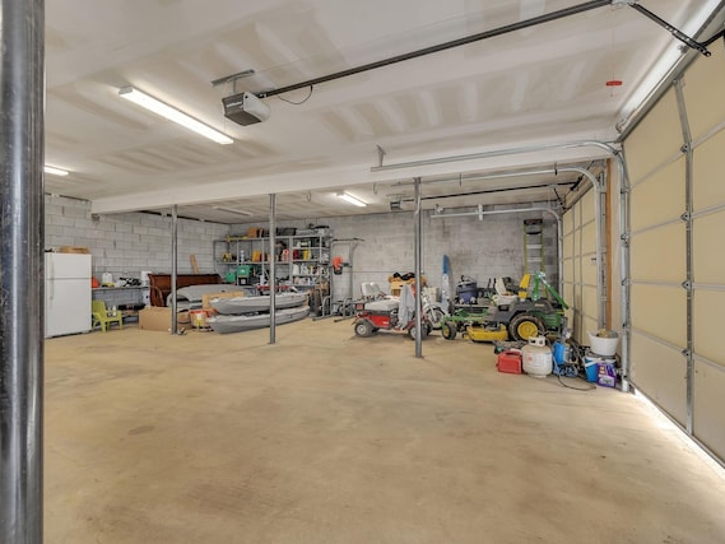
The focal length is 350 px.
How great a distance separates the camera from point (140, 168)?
227 inches

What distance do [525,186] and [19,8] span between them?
7.22 meters

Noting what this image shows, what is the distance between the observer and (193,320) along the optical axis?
7800 millimetres

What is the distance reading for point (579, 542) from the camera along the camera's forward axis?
1.60 metres

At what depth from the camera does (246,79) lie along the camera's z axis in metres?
3.11

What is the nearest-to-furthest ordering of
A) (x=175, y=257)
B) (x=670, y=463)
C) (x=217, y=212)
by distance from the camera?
(x=670, y=463)
(x=175, y=257)
(x=217, y=212)

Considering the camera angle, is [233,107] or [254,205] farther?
[254,205]

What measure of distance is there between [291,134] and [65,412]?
369 cm

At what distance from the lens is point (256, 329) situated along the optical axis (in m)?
7.78

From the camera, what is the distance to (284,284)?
1008 cm

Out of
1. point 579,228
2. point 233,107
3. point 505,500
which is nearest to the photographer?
point 505,500

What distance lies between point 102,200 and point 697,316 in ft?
33.3

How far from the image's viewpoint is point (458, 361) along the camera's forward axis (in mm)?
4890

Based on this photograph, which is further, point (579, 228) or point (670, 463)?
point (579, 228)

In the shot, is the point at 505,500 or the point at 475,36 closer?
the point at 505,500

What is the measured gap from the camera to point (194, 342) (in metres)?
6.37

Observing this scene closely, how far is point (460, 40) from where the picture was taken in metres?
2.52

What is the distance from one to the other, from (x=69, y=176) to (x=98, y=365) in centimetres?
366

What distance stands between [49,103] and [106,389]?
3.00 m

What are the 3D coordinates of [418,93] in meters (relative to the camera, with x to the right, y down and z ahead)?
(0.55, -1.74, 3.39)

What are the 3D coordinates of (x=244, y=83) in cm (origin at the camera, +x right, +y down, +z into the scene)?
(-109, -173, 318)

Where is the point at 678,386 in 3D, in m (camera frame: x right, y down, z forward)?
(2.44, 0.89, 2.69)

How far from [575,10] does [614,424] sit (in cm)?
306
